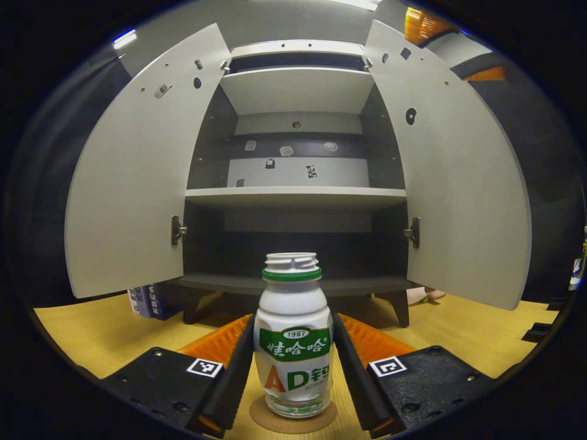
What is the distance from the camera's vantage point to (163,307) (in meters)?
0.36

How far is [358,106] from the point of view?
22.56 inches

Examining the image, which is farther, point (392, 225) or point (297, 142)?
point (297, 142)

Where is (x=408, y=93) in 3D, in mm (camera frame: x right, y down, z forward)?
(222, -281, 251)

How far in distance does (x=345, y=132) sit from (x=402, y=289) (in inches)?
23.58

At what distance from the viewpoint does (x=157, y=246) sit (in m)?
0.28

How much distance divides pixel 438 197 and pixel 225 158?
1.981 feet

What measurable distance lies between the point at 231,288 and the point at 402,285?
332 mm

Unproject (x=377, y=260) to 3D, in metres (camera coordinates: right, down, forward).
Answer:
(0.238, 0.128, 0.507)

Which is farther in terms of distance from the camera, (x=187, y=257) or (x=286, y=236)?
(x=286, y=236)

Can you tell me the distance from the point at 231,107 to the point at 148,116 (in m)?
0.46

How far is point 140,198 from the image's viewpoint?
23.2 centimetres

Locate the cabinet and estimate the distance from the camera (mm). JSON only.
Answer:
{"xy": [297, 195], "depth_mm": 365}

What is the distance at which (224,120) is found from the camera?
536 millimetres

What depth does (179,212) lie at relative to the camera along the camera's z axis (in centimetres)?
34.0

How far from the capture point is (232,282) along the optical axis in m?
0.37

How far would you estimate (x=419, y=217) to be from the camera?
297 mm

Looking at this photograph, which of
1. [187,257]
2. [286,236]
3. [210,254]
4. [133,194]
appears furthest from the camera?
[286,236]
